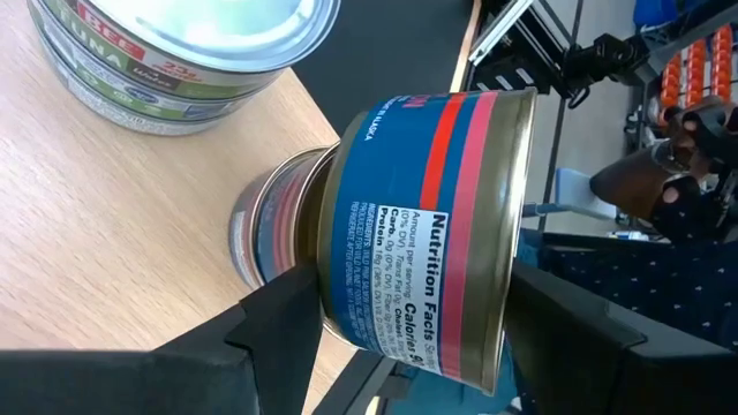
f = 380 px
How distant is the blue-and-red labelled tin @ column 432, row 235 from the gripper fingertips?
2.8 cm
